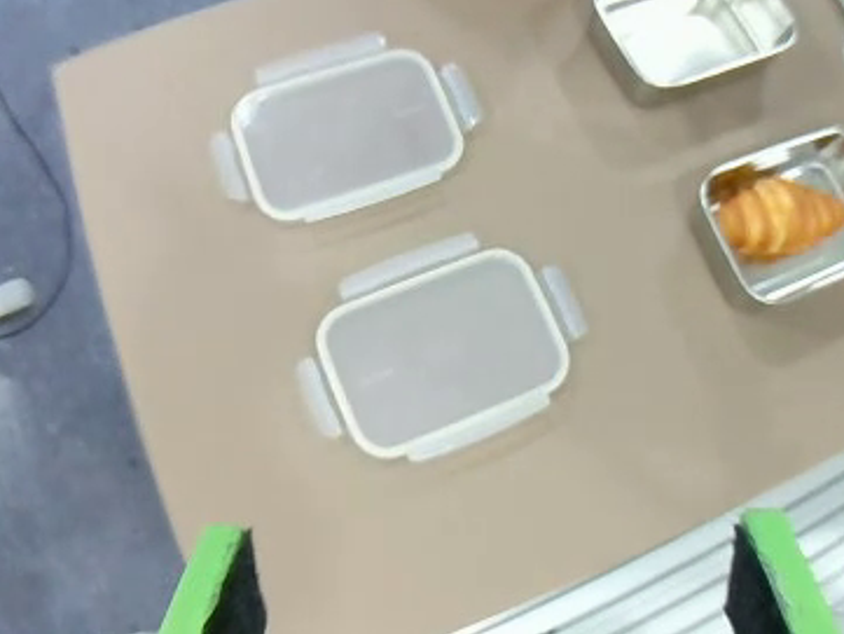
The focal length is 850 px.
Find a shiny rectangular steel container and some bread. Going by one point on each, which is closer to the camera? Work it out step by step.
Shiny rectangular steel container: at (690, 17), depth ≈ 81.0 cm
Bread: at (772, 221), depth ≈ 70.9 cm
Compare the depths: 70.9 < 81.0
Closer to the camera: bread
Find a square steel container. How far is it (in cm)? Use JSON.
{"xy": [826, 162], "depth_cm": 76.4}
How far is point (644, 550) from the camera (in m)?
0.657
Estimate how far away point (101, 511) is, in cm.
142.9
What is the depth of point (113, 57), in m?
0.715
